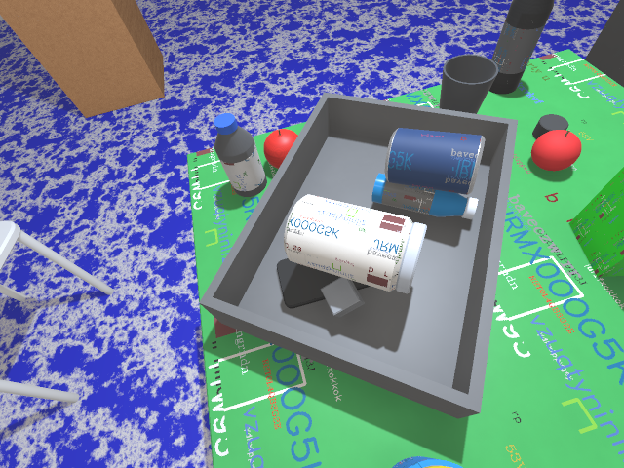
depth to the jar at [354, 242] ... 13.3 inches
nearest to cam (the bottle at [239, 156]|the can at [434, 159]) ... the can
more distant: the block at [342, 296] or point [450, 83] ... point [450, 83]
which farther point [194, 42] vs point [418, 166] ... point [194, 42]
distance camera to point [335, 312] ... 15.1 inches
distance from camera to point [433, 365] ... 14.9 inches
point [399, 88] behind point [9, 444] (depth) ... 29.2 inches
